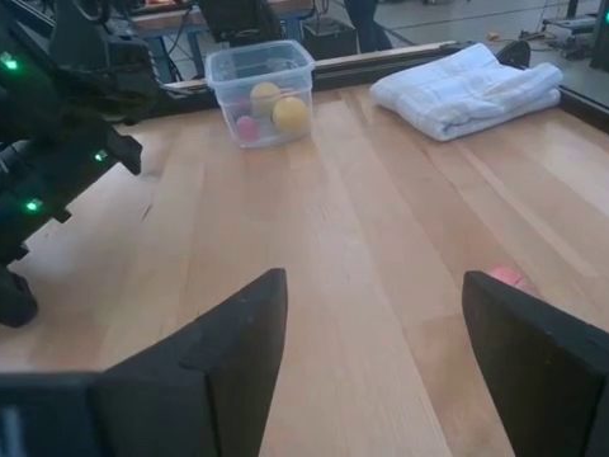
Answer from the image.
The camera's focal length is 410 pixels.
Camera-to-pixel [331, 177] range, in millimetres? 415 millimetres
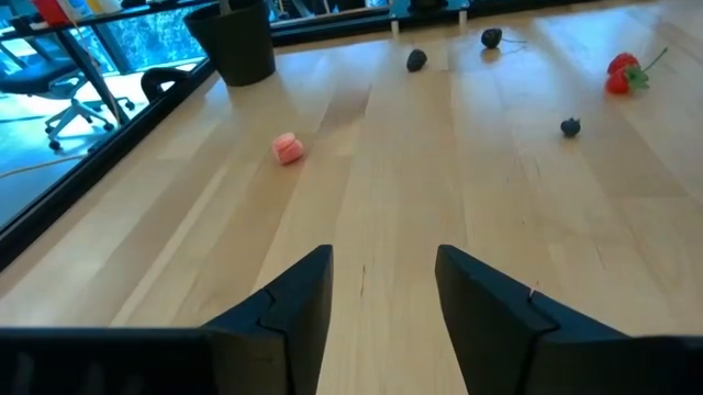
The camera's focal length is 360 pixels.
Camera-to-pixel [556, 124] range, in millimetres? 315 millimetres
